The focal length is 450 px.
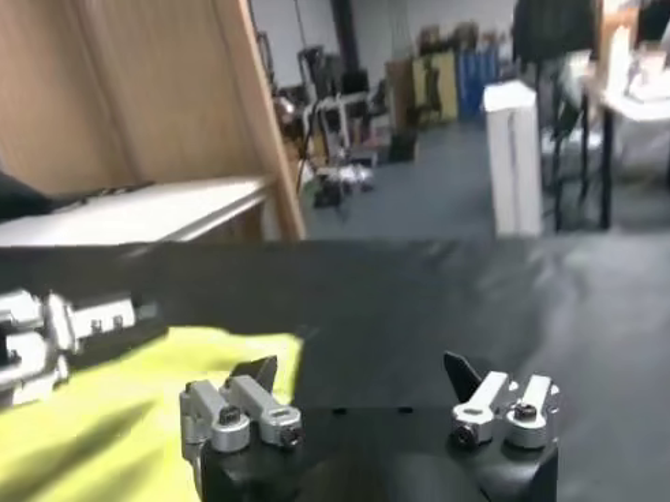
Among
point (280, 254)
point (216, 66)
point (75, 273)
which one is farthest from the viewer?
point (216, 66)

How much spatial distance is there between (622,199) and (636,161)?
0.583 metres

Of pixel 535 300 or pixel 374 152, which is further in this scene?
pixel 374 152

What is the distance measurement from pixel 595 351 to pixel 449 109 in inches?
290.53

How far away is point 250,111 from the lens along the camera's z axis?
1.500 metres

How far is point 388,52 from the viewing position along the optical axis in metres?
7.005

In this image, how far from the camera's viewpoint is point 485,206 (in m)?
3.216

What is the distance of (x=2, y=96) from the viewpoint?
1803mm

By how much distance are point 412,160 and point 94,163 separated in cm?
368.0

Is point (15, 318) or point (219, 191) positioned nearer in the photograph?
point (15, 318)

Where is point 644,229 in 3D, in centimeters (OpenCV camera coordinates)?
(164.7, -11.2, 235.1)

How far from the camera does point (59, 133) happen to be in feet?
6.439

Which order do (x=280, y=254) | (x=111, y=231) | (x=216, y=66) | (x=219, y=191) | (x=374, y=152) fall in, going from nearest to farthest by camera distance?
(x=280, y=254) → (x=111, y=231) → (x=219, y=191) → (x=216, y=66) → (x=374, y=152)

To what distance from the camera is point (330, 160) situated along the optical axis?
4489 mm

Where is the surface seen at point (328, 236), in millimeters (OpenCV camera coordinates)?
(-48, -101, 3229)

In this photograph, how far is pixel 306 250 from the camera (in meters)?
0.668

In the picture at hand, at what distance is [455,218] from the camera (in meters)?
3.087

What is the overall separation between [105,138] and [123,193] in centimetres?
68.4

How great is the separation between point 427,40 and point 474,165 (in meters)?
3.408

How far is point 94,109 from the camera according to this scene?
2.045m

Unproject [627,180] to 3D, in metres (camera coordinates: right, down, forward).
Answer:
(2.029, -0.487, 3.079)

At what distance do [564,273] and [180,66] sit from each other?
154.8 cm

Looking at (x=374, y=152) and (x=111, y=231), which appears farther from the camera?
(x=374, y=152)
